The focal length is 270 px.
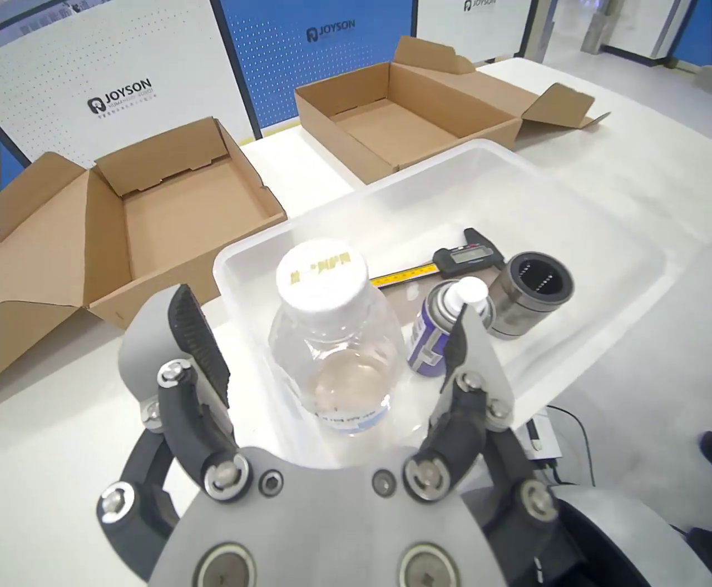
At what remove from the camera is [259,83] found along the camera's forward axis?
1879 millimetres

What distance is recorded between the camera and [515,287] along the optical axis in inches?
7.76

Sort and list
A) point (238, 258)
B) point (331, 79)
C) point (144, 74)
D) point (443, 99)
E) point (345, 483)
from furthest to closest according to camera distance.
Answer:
point (144, 74), point (331, 79), point (443, 99), point (238, 258), point (345, 483)

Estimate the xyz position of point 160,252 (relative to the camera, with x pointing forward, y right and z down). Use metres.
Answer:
(0.361, -0.245, -0.061)

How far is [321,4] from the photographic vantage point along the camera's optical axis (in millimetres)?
1705

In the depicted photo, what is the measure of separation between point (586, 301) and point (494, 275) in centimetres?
8.9

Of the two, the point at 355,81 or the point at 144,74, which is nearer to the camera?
the point at 355,81

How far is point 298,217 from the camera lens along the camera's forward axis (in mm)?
227

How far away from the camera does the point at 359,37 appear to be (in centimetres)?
198.5

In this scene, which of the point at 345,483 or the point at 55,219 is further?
the point at 55,219

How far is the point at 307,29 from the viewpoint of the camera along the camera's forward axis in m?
1.778

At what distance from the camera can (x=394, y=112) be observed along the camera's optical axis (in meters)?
0.523

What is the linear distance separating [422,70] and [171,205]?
54.7 centimetres

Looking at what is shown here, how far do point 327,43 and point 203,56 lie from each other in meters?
0.910

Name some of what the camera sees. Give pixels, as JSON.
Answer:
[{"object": "clear bottle", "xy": [334, 355]}, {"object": "clear bin", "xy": [389, 188]}]

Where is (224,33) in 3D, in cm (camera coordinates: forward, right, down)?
(158.1, -72.1, -168.5)

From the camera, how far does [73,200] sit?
360 mm

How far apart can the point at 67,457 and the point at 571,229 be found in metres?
0.514
